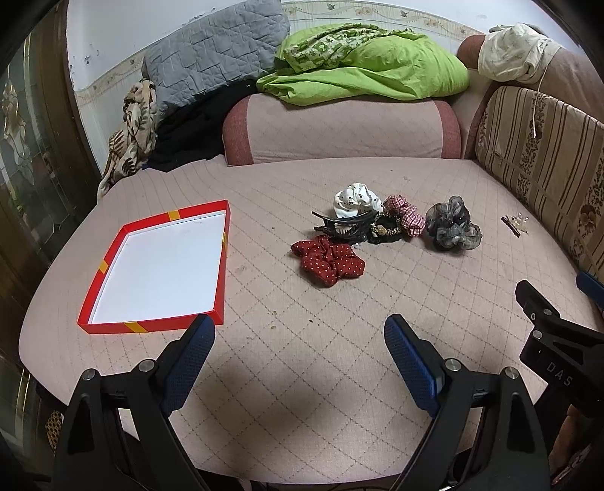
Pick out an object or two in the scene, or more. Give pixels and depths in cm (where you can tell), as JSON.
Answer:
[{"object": "beaded black band", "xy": [385, 231]}, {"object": "grey quilted pillow", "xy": [211, 57]}, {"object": "shallow rectangular tray", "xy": [223, 264], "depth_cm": 32.4}, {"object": "crumpled green blanket", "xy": [370, 72], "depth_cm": 50.8}]

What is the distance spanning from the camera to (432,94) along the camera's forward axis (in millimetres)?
536

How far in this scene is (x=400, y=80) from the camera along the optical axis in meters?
0.499

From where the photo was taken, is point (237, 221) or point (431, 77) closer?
point (237, 221)

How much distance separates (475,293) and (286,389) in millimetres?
281

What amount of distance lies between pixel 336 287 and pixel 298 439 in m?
0.193

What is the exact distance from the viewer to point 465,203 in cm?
41.7

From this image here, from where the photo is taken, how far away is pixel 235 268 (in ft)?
1.114

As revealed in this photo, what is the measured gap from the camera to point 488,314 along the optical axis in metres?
0.232

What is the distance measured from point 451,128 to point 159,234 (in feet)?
2.929

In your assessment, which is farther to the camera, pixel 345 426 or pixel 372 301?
pixel 372 301

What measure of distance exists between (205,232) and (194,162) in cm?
42.5

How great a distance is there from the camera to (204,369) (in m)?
0.222

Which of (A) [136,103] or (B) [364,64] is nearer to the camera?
(B) [364,64]

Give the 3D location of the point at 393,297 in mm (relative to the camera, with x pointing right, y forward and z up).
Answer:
(120, 280, -56)

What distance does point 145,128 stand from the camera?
628mm

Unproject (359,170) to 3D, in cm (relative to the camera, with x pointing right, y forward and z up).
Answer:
(15.0, 55.0, 21.1)

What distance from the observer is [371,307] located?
27.2cm
